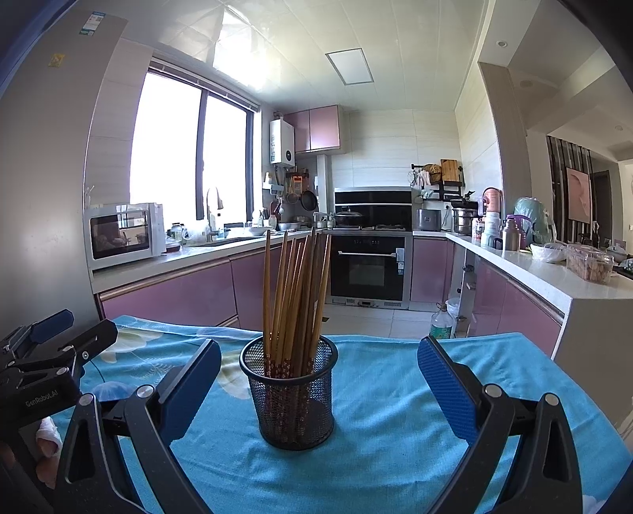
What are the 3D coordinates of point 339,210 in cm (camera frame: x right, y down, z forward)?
(25.5, -73.7, 276.2)

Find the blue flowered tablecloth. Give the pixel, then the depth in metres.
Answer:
(388, 399), 0.259 metres

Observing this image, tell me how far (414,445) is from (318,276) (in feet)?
0.696

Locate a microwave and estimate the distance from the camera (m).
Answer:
(123,233), 0.759 m

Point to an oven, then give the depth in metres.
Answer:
(370, 269), 2.367 metres

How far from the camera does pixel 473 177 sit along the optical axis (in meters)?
1.876

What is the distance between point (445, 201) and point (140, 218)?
9.073ft

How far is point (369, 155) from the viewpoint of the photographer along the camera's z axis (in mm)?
2607

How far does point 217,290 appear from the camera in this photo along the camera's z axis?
1.118 meters

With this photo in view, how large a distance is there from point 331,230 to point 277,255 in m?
0.932

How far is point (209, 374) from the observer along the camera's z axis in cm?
9.3

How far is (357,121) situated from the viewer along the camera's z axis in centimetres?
253.5

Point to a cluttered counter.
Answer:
(554, 261)

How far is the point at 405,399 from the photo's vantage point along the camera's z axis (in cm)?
25.4

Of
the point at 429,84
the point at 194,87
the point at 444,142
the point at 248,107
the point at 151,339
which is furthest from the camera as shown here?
the point at 444,142

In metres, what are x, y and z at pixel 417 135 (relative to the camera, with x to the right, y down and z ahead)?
(1.173, -1.615, 2.338)

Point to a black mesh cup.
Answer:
(291, 399)

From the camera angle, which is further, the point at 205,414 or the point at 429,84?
the point at 429,84

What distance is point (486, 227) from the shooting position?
4.412 ft

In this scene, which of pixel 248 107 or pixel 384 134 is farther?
pixel 384 134

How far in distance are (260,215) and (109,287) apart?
189.3cm

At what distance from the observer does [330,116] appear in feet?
7.859
